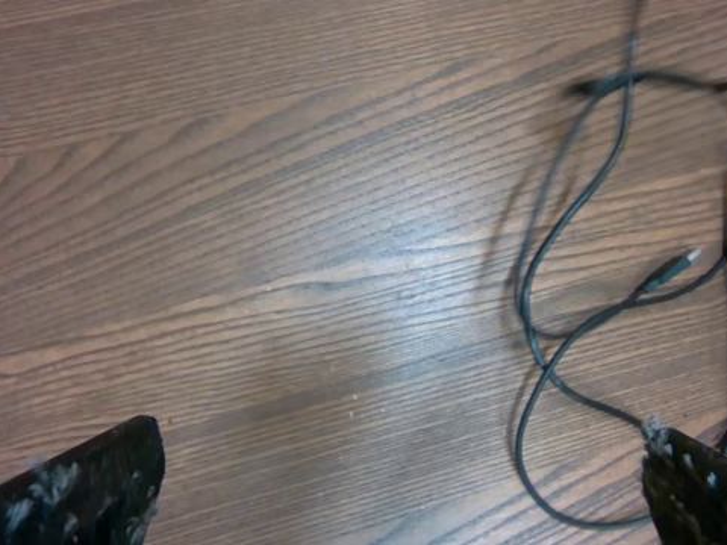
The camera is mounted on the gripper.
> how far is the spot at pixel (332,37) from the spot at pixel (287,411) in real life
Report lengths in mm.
255 millimetres
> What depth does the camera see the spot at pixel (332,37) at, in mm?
347 millimetres
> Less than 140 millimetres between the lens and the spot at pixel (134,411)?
Nope
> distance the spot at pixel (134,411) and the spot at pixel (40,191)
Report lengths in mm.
152 millimetres
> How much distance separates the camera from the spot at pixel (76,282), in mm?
324 millimetres
